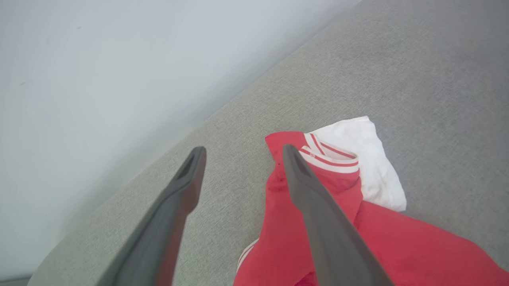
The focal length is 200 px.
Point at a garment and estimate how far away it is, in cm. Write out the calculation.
Pixel: (350, 133)
Edge pixels: (338, 122), (405, 208)
Span in the image = √((405 - 338)² + (208 - 122)²) = 109 px
Real span ≈ 13.2 cm
Distance = focal length × real span / span in the image = 200 × 13.2 / 109 = 24.2 cm
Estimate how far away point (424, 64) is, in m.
0.299
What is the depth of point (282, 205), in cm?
21.0
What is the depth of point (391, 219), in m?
0.196
